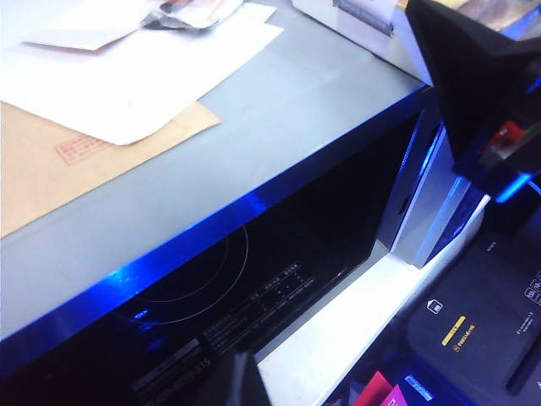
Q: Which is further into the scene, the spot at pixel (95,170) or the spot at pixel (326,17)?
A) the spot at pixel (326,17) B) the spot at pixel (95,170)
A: A
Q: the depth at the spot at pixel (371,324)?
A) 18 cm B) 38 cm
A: B
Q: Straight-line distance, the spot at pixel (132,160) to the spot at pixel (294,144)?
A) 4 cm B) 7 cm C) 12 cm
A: B
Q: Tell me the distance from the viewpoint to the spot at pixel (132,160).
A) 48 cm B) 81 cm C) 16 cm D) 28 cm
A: C
